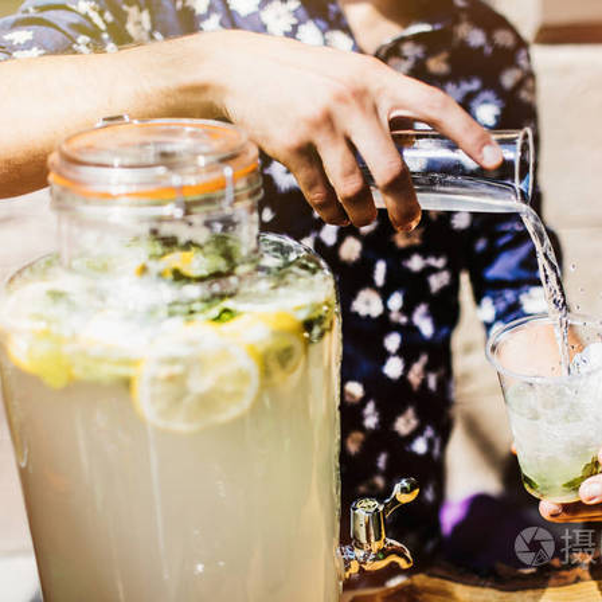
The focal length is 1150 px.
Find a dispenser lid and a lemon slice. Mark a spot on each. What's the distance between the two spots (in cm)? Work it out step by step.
Dispenser lid: pixel (156, 160), depth ≈ 60.8 cm
Lemon slice: pixel (195, 380), depth ≈ 60.4 cm
Difference across the image ≈ 11.8 cm
Depth difference = 60.8 - 60.4 = 0.4 cm
Straight-line distance = √(difference across the image² + depth difference²) = √(11.8² + 0.4²) = 11.8 cm
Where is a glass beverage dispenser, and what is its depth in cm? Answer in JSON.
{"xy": [191, 372], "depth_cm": 60.0}
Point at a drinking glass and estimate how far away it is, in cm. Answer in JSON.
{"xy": [555, 398], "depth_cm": 74.7}
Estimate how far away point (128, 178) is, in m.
0.592
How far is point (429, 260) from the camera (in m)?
1.156
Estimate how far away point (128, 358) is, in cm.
59.3
